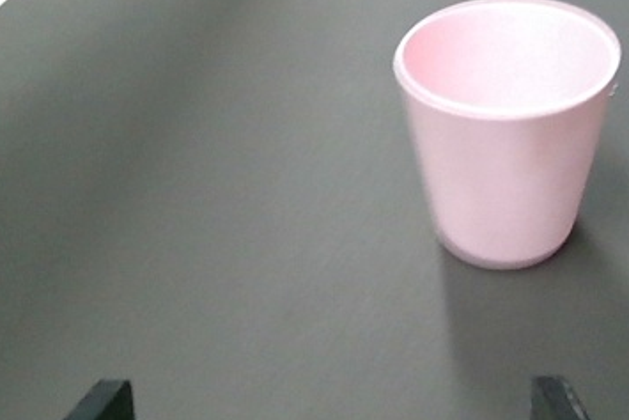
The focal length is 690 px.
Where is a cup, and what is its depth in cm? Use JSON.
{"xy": [505, 78], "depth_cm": 27.1}
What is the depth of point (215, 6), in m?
0.48
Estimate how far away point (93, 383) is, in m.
0.25
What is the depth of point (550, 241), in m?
0.26
